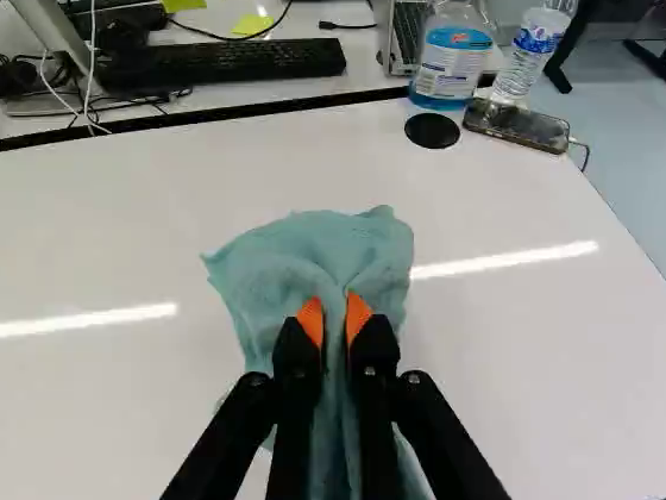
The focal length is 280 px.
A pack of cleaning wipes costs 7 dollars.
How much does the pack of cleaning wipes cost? It costs 7 dollars.
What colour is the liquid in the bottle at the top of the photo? The liquid is blue.
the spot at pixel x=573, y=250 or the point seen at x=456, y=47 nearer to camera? spot at pixel x=573, y=250
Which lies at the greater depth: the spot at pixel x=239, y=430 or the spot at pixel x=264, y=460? spot at pixel x=264, y=460
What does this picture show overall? A gripper holds a piece of cloth over a glossy table, with electronics and bottles in the background.
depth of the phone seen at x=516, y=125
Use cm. 46.5
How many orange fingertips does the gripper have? Two fingertips
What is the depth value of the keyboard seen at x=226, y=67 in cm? 52.2
